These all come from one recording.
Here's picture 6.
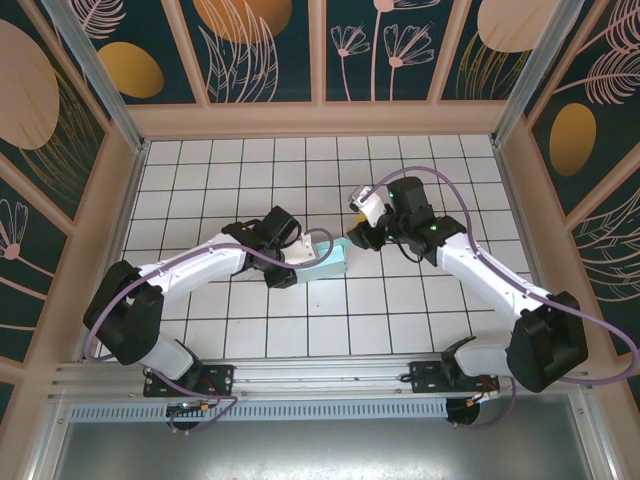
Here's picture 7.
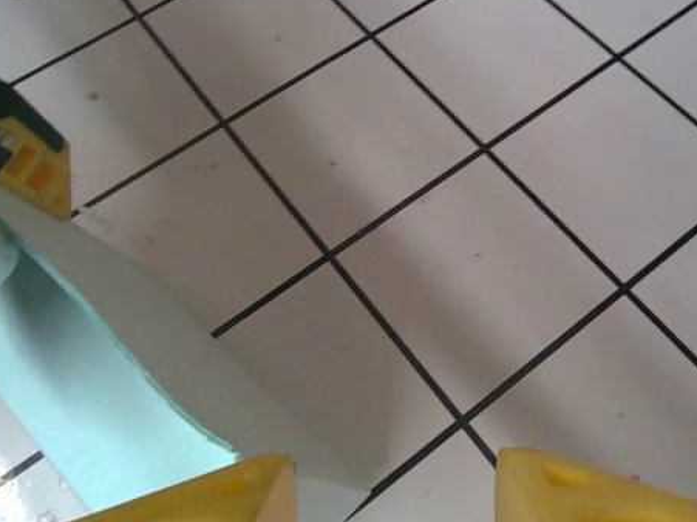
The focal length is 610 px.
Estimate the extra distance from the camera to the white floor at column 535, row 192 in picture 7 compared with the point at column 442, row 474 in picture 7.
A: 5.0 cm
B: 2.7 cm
A
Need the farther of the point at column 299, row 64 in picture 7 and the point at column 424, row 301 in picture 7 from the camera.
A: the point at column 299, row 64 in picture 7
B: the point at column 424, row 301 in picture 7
A
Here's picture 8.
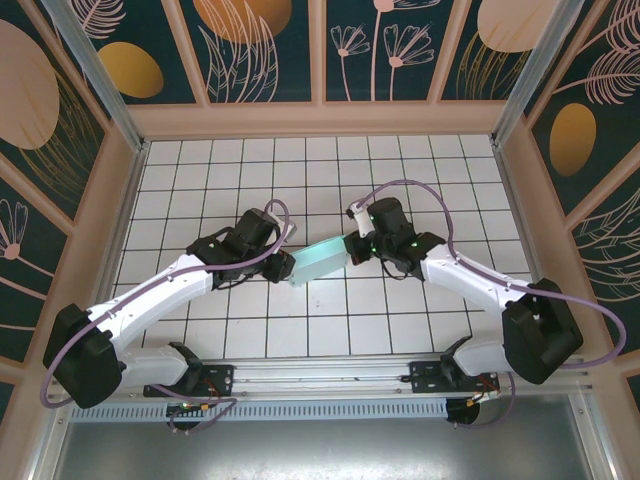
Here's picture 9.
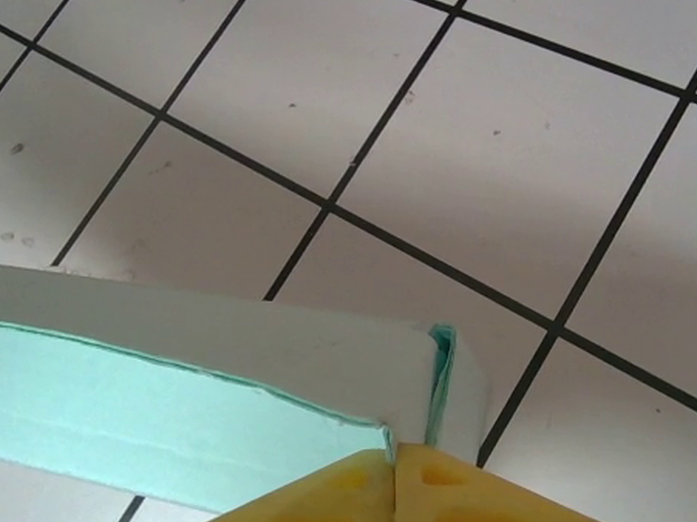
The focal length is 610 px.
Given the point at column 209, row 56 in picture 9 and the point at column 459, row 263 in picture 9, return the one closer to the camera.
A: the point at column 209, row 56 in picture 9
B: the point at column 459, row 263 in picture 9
B
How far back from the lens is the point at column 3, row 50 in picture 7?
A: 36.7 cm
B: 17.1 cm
A
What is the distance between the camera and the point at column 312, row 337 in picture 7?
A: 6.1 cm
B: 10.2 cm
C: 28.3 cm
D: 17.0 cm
C
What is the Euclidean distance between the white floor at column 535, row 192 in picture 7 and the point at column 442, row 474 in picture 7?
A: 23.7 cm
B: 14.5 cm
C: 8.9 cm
B
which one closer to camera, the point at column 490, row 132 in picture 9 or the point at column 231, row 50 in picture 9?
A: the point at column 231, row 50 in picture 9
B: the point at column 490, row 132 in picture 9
B
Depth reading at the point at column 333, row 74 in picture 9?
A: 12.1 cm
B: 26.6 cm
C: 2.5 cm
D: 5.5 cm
B
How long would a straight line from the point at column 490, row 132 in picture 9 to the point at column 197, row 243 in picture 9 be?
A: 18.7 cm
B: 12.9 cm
B
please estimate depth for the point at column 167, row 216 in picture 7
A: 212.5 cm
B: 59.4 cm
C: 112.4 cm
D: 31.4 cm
D
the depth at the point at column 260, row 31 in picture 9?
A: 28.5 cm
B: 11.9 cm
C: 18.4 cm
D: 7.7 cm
A
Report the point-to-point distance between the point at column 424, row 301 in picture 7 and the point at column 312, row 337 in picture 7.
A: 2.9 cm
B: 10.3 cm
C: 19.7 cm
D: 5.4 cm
D
